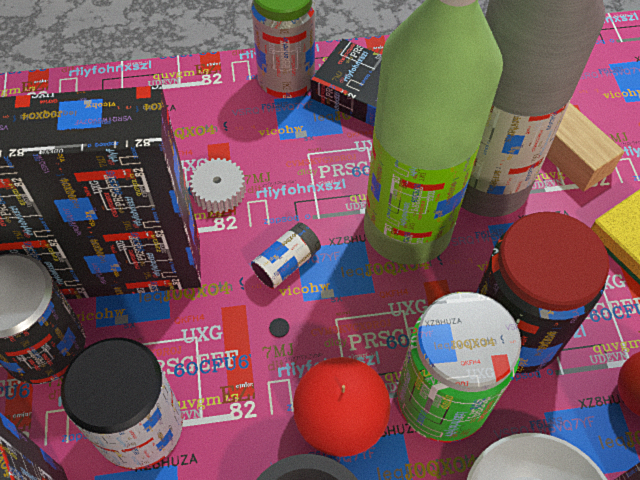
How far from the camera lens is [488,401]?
556mm

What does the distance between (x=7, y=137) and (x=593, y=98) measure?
61.2 centimetres

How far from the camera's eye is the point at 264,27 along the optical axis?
2.449 ft

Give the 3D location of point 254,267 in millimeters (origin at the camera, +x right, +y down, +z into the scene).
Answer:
(-61, 26, 707)

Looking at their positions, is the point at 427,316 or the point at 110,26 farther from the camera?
the point at 110,26

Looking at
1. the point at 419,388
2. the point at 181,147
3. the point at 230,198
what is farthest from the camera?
the point at 181,147

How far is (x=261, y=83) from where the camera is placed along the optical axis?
829mm

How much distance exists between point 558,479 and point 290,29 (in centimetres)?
47.7

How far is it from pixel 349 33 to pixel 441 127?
1380 millimetres

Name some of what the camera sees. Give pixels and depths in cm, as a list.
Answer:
- box (97, 191): 56.6 cm

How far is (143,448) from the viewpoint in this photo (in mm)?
586

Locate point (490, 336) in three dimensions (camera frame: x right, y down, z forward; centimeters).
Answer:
(12.3, 7.0, 54.6)

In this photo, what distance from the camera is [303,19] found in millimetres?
744

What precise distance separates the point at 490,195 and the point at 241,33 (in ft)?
4.187

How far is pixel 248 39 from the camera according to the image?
6.074ft

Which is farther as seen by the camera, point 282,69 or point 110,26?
point 110,26

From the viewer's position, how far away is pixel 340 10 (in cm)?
190.5

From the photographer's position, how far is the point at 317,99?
2.723 feet
